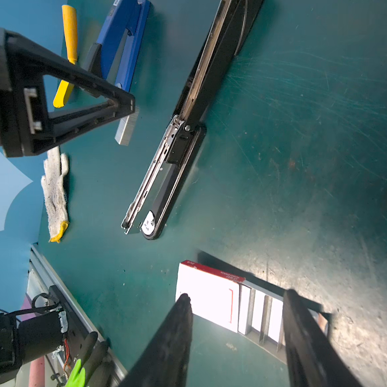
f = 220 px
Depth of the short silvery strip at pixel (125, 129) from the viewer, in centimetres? ~21.7 centimetres
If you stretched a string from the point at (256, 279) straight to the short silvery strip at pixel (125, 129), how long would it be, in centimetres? ~17.2 centimetres
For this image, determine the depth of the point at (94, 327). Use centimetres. ~41.4 centimetres
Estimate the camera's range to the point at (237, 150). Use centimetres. ~20.7 centimetres
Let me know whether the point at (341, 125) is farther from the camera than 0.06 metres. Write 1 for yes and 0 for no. 1
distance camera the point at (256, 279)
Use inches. ~7.5 inches
